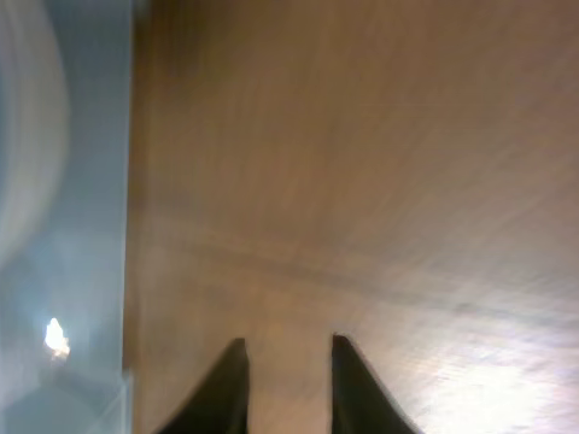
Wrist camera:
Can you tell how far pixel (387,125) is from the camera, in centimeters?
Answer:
Around 17.8 cm
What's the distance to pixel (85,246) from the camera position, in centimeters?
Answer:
Around 21.7 cm
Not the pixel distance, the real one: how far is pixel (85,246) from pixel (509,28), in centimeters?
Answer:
Around 23.3 cm
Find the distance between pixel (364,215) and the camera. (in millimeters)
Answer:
Around 189 mm
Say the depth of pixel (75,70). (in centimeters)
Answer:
Around 19.3 cm
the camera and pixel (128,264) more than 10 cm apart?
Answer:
Yes
